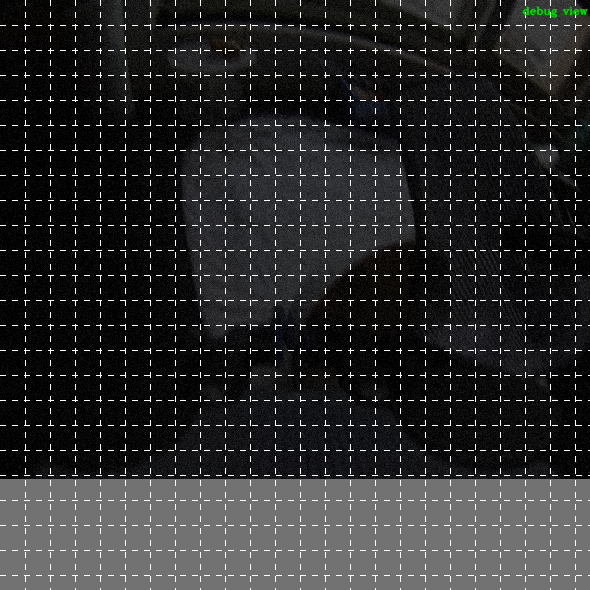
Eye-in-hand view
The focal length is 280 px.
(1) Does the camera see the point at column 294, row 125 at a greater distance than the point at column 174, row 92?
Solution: yes
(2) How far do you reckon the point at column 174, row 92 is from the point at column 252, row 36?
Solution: Straight line: 0.132 m.
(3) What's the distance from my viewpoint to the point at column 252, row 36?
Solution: It's roughly 0.284 m from the lens.
